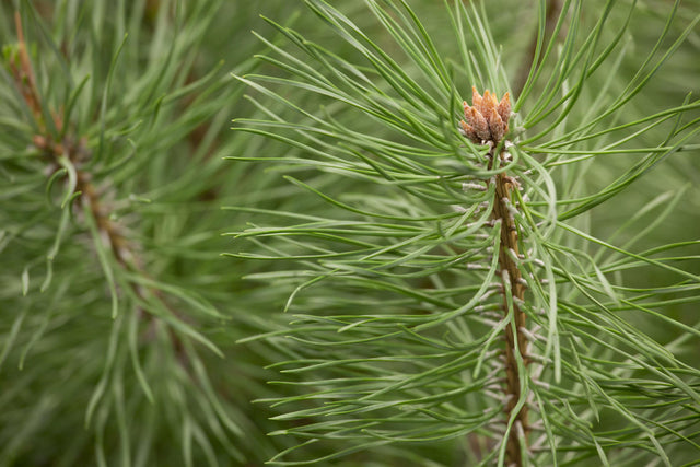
**distance from the pine twig located at 84,182 to the spot at 38,148?**
16 mm

**Say whether the pine twig located at 84,182 sits closer to the lens than the spot at 485,101 does. (Y/N)**
N

**I'd like the distance from the camera to the spot at 38,148.**
248 mm

**Report the depth value at the spot at 63,150.**
249 mm

